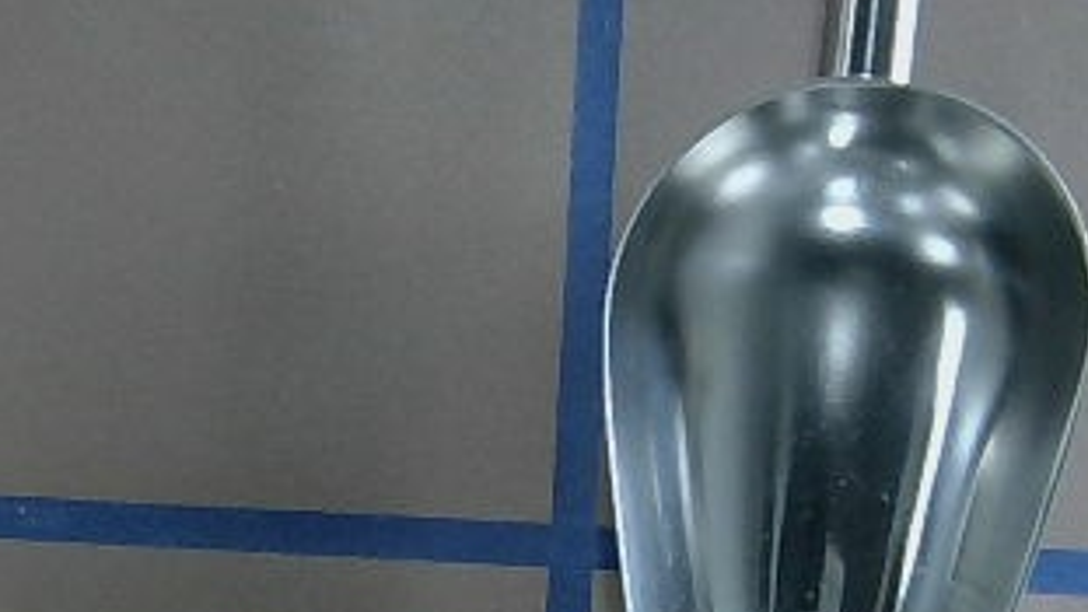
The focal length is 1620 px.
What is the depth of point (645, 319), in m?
0.34
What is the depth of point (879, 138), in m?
0.32
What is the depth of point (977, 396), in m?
0.33
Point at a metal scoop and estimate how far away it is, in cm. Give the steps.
Position in the image: (848, 445)
Opposite edges: (631, 222), (1082, 222)
Apparent size = 1082 - 631 = 451 px
Physical size ≈ 8.8 cm
Depth = focal length × physical size / apparent size = 1620 × 8.8 / 451 = 31.6 cm
